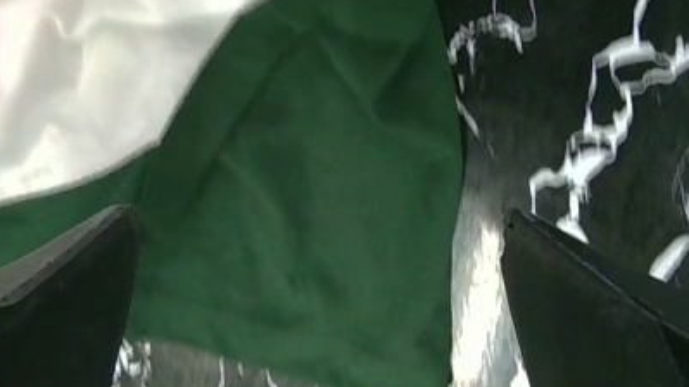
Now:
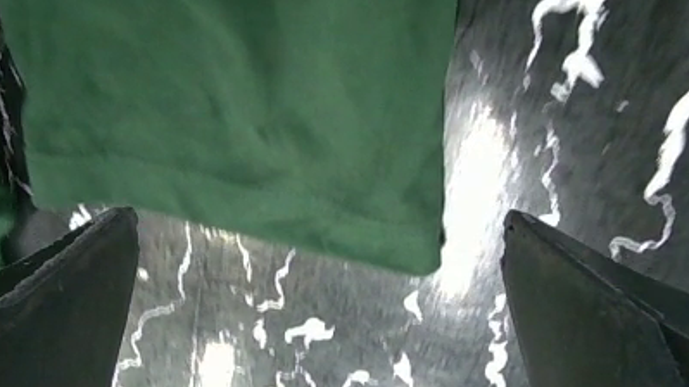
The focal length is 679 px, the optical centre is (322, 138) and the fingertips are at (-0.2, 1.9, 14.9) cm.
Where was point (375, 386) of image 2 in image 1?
out of view
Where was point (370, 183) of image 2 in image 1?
[386, 329]
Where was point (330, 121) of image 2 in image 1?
[352, 273]
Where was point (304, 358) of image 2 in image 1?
out of view
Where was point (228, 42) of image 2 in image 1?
[266, 202]
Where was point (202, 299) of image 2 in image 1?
out of view
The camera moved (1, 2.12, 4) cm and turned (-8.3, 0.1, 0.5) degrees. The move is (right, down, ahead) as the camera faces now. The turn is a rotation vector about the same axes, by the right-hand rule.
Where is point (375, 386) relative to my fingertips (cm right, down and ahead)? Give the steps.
Same point in image 1: out of view, so can't triangulate
Estimated depth ≈ 29.6 cm
Right of the camera = (x - centre x) · depth / focal length = (375 - 322) · 29.6 / 679 = 2.3 cm
Down from the camera = (y - centre y) · depth / focal length = (386 - 138) · 29.6 / 679 = 10.8 cm
From the fingertips = (right, down, depth) - fingertips = (2.3, 10.8, 29.6) - (-0.2, 1.9, 14.9) = (2.5, 8.9, 14.7) cm
If I closed now, would that point be between the fingertips? no
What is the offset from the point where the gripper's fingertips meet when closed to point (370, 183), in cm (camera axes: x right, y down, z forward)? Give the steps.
Same point in image 1: (386, 329)
Lens distortion: small
Without the rotation = (386, 329) rotated by (8.3, -0.1, -0.5) degrees = (384, 226)
Parallax in y = 226 - 183 = 43 px
Pixels from centre = 226 - 138 = 88 px
Depth = (focal length · move down - pixels from centre · move ahead) / parallax = (679 · 2.12 - 88 · 4) / 43 = (1439.48 - 352) / 43 = 1087.48 / 43 = 25.3 cm
Right of the camera = (x - centre x) · depth / focal length = (370 - 322) · 25.3 / 679 = 1.8 cm
Down from the camera = (y - centre y) · depth / focal length = (183 - 138) · 25.3 / 679 = 1.7 cm
From the fingertips = (right, down, depth) - fingertips = (1.8, 1.7, 25.3) - (-0.2, 1.9, 14.9) = (2.0, -0.2, 10.4) cm
If I closed now, would that point be between the fingertips? no
